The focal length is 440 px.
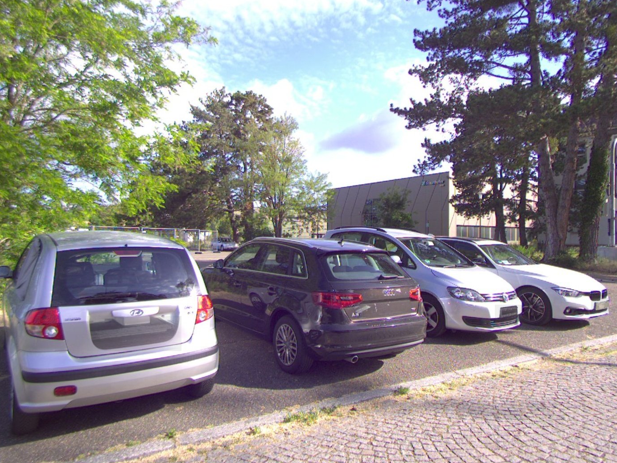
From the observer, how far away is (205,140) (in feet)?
162

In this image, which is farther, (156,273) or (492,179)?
(492,179)

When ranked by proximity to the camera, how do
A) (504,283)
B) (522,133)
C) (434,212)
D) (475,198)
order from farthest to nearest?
(434,212)
(475,198)
(522,133)
(504,283)

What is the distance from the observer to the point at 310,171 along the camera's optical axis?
46.3m

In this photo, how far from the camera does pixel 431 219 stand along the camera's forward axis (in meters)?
61.8

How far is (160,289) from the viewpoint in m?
3.84

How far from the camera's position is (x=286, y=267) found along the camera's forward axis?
508 cm

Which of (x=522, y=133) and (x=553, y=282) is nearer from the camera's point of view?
(x=553, y=282)

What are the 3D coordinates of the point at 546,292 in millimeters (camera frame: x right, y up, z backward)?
(4138, -1021, -7841)

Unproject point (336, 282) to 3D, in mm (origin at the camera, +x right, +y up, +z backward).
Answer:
(279, -490, -4427)

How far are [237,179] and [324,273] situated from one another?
42587mm

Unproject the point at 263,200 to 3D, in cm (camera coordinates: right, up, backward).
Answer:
(-576, 369, -5526)

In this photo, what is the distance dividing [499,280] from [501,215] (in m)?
38.0

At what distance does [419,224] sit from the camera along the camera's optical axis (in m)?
63.8

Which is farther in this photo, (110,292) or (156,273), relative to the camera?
(156,273)

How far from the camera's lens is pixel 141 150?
30.9 ft

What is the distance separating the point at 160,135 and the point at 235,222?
39.4m

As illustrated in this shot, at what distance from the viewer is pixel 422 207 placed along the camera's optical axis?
63.0 metres

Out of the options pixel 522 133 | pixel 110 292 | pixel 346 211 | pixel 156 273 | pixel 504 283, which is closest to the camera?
pixel 110 292

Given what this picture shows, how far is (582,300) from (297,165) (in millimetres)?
39971

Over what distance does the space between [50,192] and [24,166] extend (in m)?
0.48

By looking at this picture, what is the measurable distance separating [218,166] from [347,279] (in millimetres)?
52063

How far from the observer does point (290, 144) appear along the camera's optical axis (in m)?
45.8
